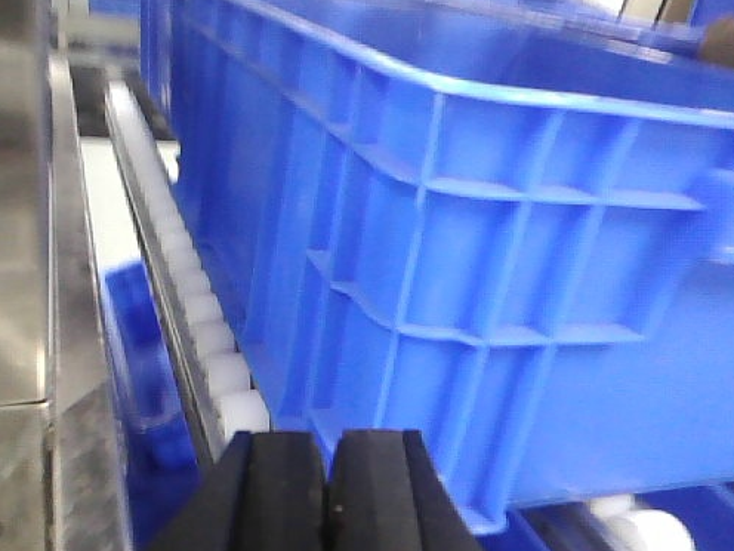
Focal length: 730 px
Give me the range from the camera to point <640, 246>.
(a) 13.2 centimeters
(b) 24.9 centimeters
(b) 24.9 centimeters
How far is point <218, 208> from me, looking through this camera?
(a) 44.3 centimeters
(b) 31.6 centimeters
(a) 44.3 centimeters
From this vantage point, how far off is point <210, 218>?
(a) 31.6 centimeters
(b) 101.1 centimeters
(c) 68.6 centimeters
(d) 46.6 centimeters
(d) 46.6 centimeters
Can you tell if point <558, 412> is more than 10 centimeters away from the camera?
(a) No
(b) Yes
(b) Yes
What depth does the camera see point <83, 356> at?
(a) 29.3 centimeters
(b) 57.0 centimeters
(a) 29.3 centimeters
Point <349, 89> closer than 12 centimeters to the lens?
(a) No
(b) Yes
(a) No
